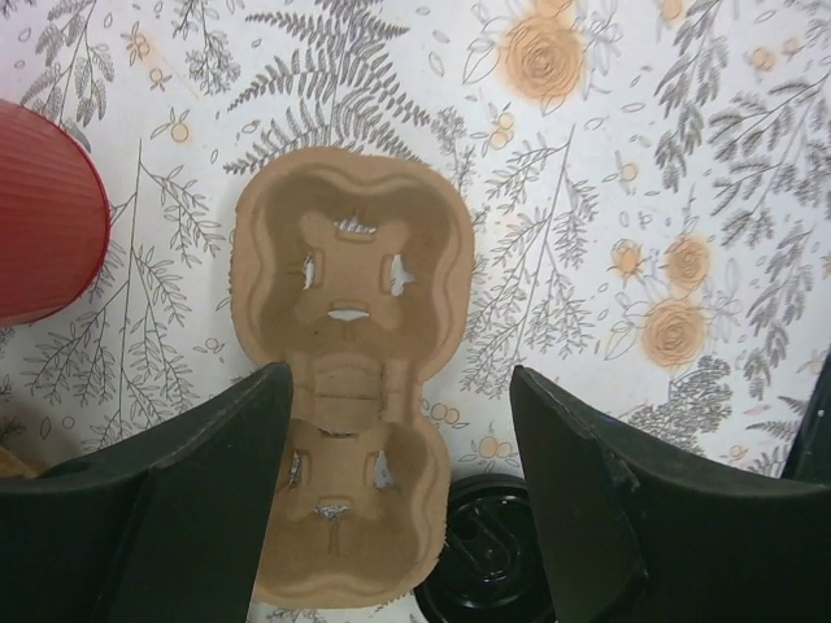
Q: Need the left-right offset of the glossy black round lid wrt the fingertips.
A: right by 4.7 centimeters
